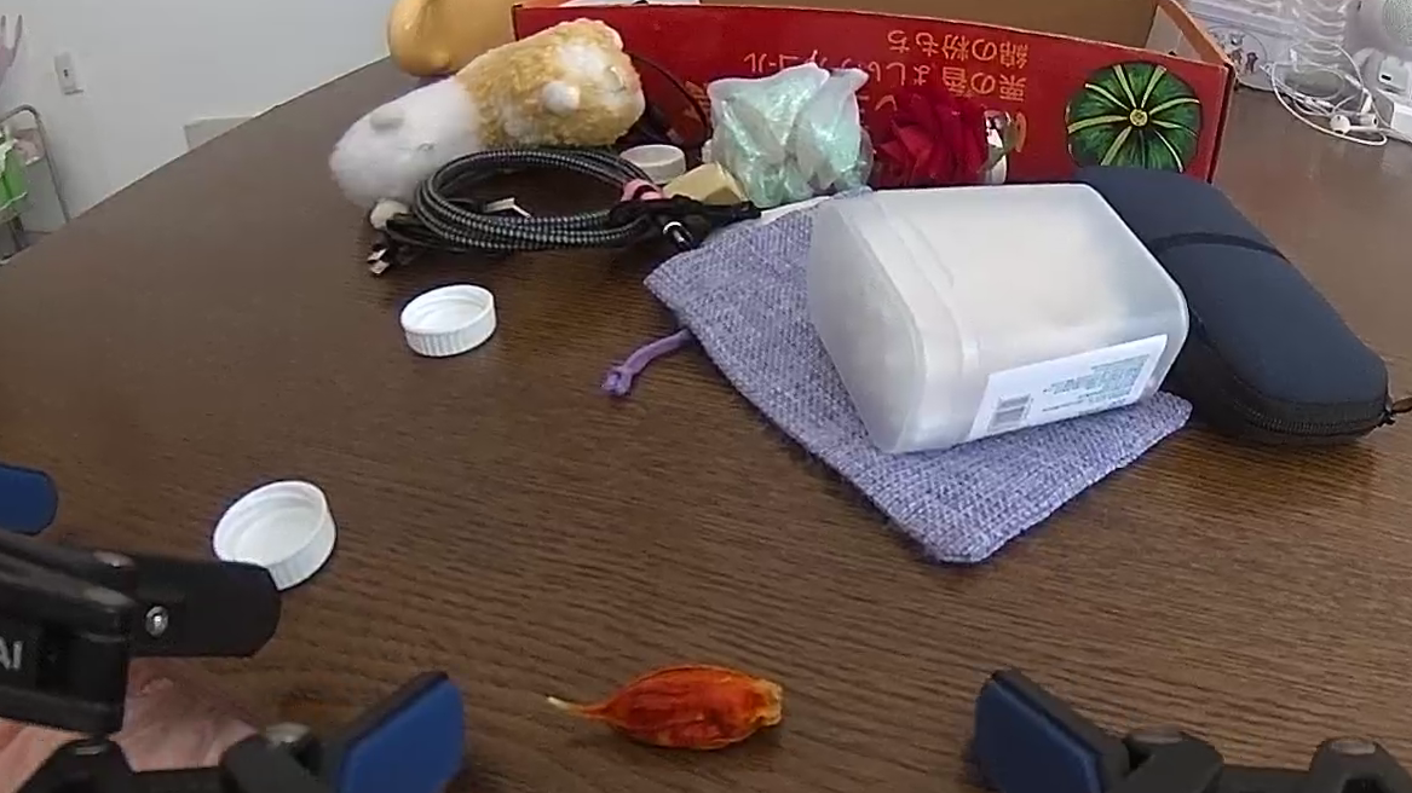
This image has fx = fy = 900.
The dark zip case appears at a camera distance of 21.8 cm.
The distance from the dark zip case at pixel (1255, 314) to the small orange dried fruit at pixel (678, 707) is 19.0 cm.
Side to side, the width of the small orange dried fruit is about 1.5 cm.
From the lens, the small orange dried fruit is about 15.4 cm away.
